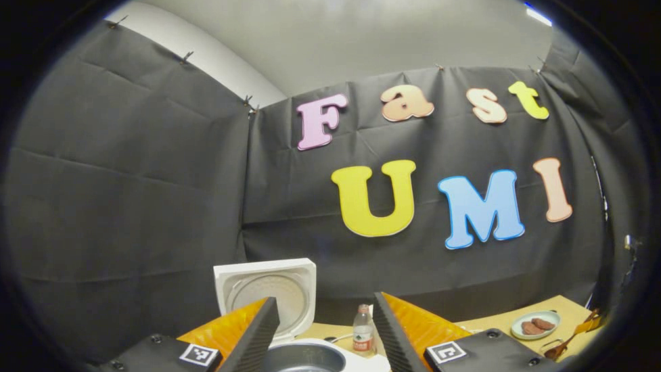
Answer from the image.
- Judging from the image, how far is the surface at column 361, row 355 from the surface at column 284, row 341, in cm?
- It comes to 27.4cm.
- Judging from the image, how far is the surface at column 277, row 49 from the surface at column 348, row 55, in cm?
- It comes to 86.4cm.
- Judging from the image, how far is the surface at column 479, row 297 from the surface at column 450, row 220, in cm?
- It comes to 39.5cm.
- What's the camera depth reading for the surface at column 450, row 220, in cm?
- The camera is 73.0cm from the surface at column 450, row 220.
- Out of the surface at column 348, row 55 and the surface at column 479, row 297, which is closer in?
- the surface at column 479, row 297
